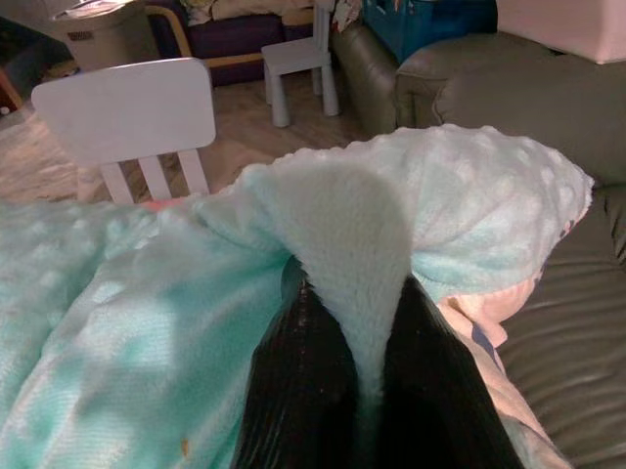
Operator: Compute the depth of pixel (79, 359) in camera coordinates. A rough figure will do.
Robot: Estimated at 9 cm.
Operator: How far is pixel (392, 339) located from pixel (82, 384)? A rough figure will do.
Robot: I'd say 7 cm.
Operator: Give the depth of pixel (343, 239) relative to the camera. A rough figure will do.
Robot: It's roughly 7 cm from the lens.
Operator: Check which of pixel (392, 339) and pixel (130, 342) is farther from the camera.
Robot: Pixel (130, 342), by depth.
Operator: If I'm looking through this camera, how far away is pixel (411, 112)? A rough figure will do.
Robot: The depth is 99 cm.
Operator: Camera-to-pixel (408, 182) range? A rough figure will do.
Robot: Approximately 10 cm.
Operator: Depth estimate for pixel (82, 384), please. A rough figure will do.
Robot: It's 9 cm away.
